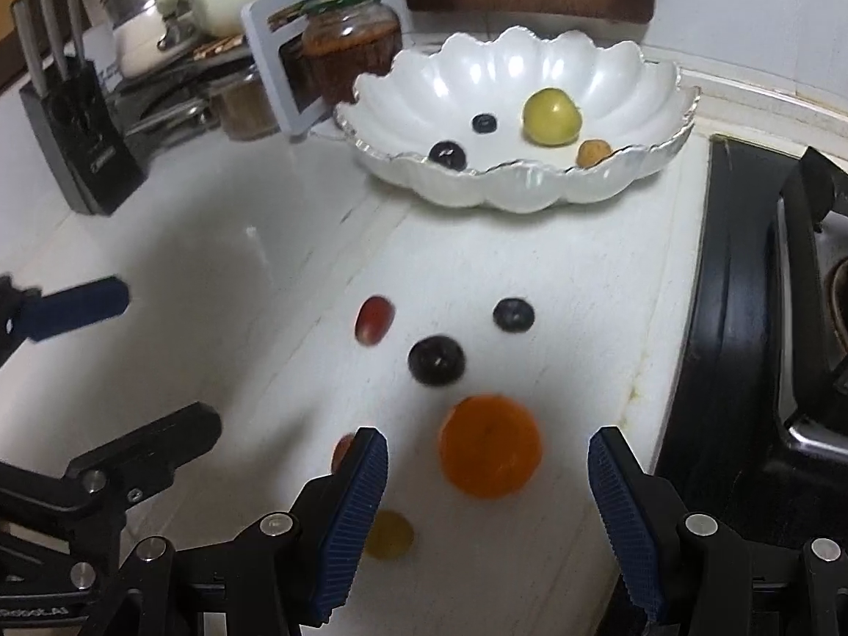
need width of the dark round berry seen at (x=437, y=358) 2.9cm.
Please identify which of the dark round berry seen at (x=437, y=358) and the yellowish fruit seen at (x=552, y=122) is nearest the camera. The dark round berry.
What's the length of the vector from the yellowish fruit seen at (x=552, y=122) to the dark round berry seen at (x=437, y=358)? 21.5cm.
